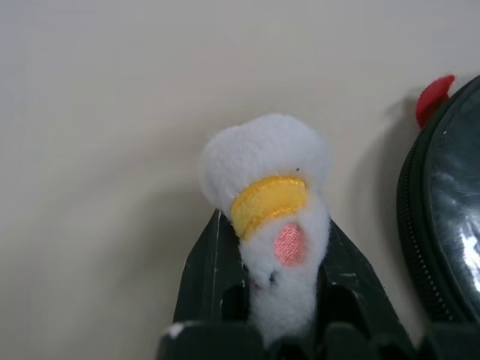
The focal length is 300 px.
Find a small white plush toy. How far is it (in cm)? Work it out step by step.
Location: (264, 168)
Edge pixels: (248, 122), (315, 309)
Apparent span = sqrt((315 - 248)^2 + (309 - 122)^2) = 199 px
True span: about 4.6 cm
Depth = focal length * true span / apparent span = 300 * 4.6 / 199 = 6.9 cm
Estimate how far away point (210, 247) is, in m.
0.068
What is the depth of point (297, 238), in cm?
6.3
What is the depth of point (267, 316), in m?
0.061
